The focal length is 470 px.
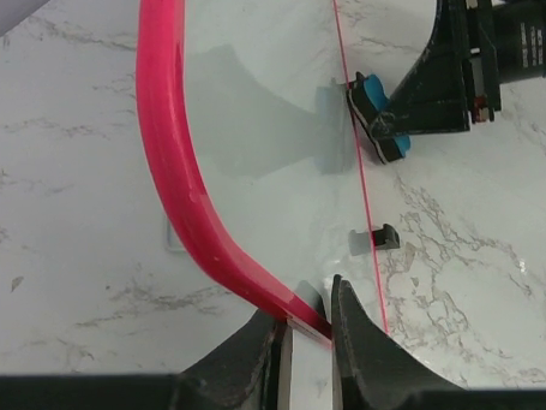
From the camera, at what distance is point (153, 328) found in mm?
337

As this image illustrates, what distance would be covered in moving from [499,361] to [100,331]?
0.297m

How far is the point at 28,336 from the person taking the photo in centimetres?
33.0

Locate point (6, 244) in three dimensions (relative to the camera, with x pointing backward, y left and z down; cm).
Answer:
(-35.9, 19.4, 3.0)

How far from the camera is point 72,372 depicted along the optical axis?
32.2cm

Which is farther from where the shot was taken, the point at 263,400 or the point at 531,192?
the point at 531,192

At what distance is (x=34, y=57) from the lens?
0.438m

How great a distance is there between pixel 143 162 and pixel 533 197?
344 mm

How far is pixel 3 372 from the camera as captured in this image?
31.8 cm

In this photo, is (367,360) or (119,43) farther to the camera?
(119,43)

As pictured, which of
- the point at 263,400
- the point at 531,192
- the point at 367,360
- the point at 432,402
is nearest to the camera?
the point at 432,402

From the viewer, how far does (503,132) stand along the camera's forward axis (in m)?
0.441

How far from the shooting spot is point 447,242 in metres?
0.384

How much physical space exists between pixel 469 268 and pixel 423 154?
4.44 inches

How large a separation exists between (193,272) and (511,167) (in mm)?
302

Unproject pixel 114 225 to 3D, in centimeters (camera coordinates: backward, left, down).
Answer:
(-37.1, 12.0, 1.6)

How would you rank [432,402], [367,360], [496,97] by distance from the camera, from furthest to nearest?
[496,97] > [367,360] > [432,402]

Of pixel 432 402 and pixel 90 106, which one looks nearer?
pixel 432 402

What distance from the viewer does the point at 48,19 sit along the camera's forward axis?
0.458 meters

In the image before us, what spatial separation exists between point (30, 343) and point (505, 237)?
0.378 metres

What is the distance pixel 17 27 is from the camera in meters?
0.451

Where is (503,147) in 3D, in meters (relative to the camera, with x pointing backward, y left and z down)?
(-0.434, -0.220, -0.055)

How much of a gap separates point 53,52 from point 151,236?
202 millimetres
